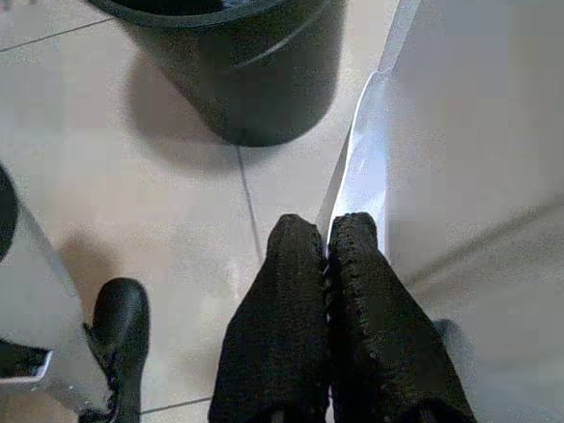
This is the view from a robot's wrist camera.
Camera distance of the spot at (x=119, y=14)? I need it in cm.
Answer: 26.5 cm
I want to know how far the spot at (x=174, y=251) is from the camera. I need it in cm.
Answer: 53.6 cm
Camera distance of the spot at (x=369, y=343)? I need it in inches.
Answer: 2.3 in
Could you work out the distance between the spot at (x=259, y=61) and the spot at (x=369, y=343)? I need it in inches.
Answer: 12.2 in
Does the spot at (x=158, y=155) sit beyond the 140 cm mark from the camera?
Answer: no
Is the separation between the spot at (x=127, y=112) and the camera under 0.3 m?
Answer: no
